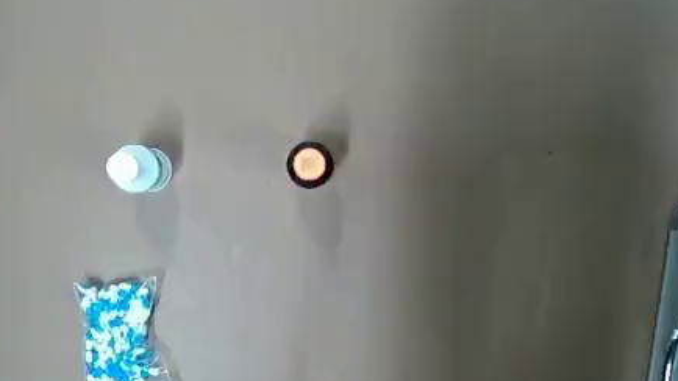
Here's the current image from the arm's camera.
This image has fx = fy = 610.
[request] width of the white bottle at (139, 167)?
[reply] 4.4 centimetres, roughly.
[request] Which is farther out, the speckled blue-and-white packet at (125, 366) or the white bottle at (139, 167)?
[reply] Farther: the speckled blue-and-white packet
